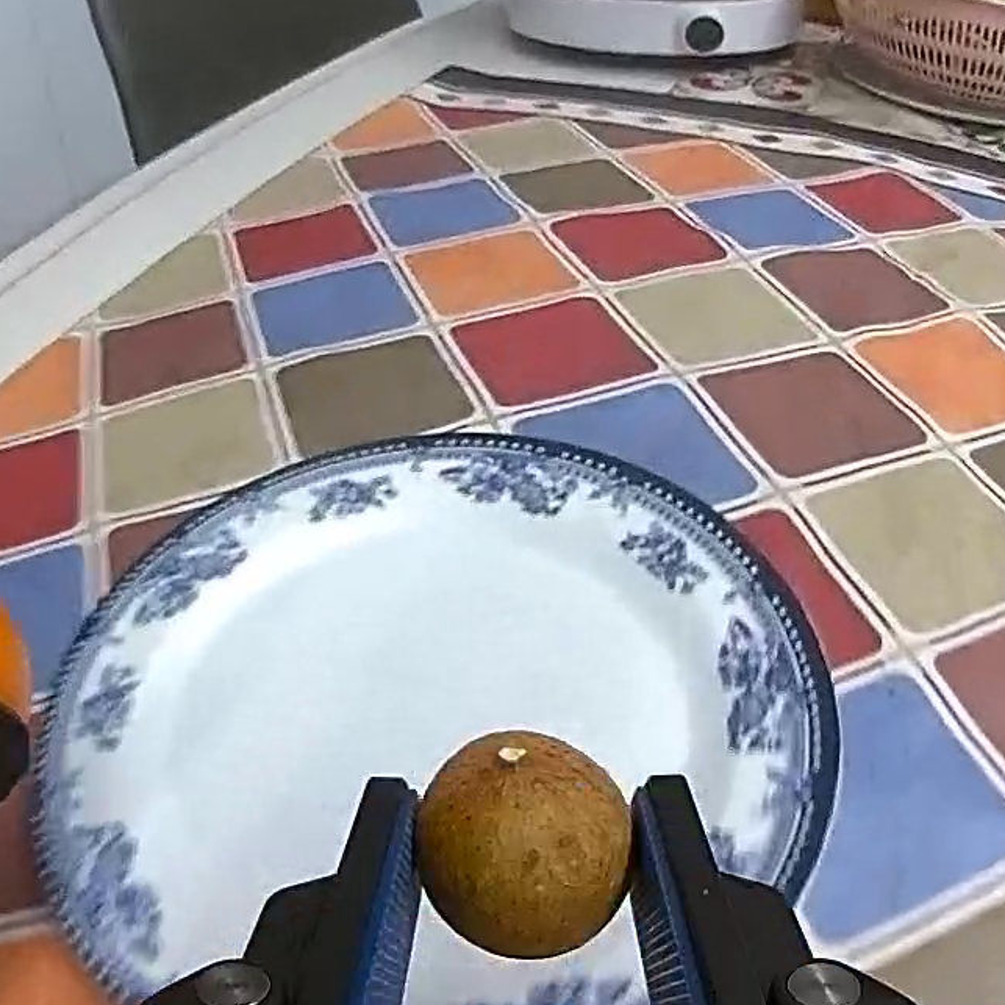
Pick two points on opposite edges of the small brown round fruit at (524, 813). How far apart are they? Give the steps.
Physical span ≈ 2.7 cm
Edges: (524, 730), (524, 960)
Span in pixels = 960 − 730 = 230 px
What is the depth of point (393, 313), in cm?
41.4
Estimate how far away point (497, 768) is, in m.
0.11
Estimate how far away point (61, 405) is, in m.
0.38
